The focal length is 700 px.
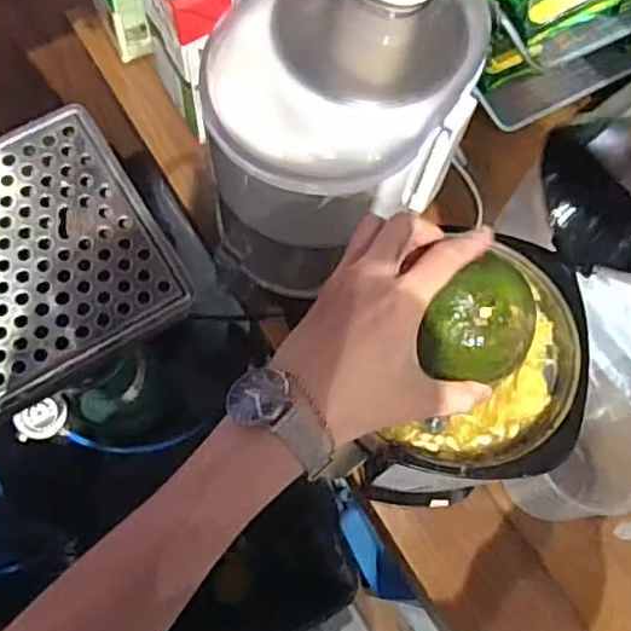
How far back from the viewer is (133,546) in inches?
12.32

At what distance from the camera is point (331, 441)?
336 millimetres

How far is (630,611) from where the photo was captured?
1.996 feet

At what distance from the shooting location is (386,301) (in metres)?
0.339

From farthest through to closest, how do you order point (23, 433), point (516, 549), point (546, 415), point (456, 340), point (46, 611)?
point (23, 433) → point (516, 549) → point (546, 415) → point (456, 340) → point (46, 611)

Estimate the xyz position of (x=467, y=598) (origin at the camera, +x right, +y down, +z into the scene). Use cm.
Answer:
(12.7, 24.3, 60.4)

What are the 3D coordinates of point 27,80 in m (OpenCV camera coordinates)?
(-0.340, -0.274, 0.813)

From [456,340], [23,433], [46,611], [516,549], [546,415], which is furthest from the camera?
[23,433]

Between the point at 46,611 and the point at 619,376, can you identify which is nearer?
the point at 46,611

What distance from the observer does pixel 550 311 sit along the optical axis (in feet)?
1.545

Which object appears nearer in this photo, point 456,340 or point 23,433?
point 456,340

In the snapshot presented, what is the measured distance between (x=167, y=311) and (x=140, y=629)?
0.190m

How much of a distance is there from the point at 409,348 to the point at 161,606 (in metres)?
0.166

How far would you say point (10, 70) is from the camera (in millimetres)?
788

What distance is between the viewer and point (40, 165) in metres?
0.439

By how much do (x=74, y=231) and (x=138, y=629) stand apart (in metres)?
0.243

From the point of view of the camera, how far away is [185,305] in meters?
0.436

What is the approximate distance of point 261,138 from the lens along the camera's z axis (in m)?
0.543

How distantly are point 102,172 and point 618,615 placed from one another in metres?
0.547

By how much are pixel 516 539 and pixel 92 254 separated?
17.08 inches

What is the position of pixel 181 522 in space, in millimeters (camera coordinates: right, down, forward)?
(-61, 94, 314)

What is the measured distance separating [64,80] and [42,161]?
463 millimetres

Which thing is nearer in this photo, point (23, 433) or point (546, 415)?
point (546, 415)
